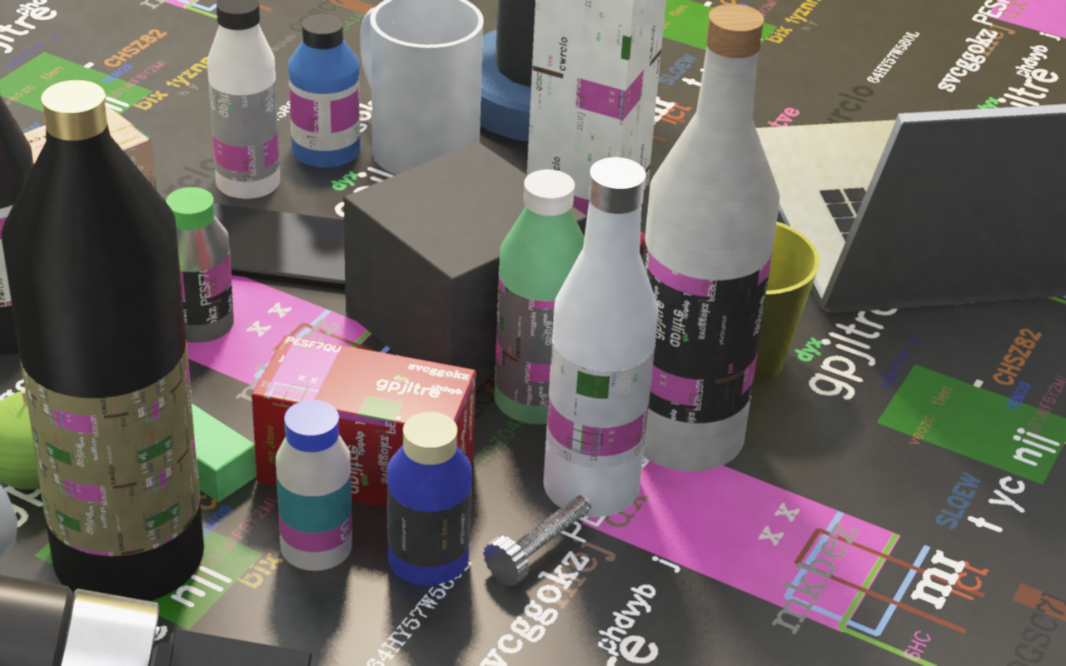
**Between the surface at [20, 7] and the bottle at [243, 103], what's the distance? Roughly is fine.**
About 0.4m

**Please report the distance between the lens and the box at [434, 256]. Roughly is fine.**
About 1.2m

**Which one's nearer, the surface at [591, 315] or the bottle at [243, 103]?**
The surface at [591, 315]

